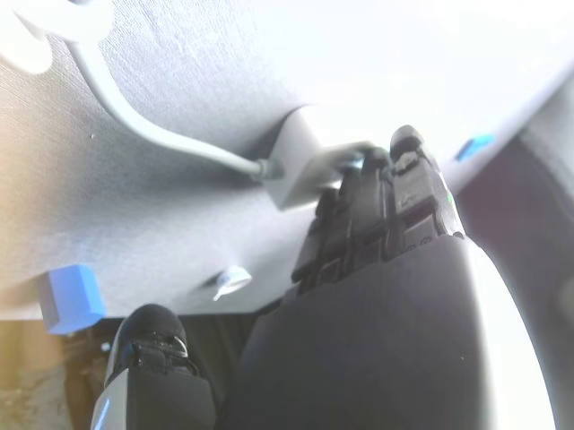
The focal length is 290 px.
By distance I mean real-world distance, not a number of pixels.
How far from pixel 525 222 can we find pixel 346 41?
64.5 cm

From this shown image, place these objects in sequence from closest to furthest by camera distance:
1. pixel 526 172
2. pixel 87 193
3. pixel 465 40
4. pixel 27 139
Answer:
pixel 27 139 < pixel 87 193 < pixel 465 40 < pixel 526 172

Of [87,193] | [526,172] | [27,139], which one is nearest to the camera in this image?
[27,139]

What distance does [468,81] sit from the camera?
0.805 ft

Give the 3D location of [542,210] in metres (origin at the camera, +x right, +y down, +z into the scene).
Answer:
(0.460, -0.037, 0.573)

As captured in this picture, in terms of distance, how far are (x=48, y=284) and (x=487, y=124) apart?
0.473 metres

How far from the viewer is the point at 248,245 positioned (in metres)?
0.337

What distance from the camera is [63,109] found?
0.104 meters

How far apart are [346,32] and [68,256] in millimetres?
206

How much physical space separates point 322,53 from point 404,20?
0.047 metres

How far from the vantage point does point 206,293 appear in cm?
42.4

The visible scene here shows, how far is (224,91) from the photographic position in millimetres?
131

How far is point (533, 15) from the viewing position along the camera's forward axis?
0.203 metres

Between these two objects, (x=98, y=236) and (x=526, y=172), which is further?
(x=526, y=172)

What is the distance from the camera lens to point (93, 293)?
200 mm

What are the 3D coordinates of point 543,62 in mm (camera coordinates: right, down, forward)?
(239, -169, 291)

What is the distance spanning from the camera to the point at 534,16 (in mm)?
205

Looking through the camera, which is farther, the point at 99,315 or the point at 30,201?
the point at 99,315

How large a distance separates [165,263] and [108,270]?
4.9cm

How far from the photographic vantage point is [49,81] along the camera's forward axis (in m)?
0.093

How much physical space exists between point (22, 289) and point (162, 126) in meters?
0.161

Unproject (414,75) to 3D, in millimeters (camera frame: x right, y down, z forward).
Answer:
(71, -102, 195)

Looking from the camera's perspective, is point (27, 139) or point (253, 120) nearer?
point (27, 139)
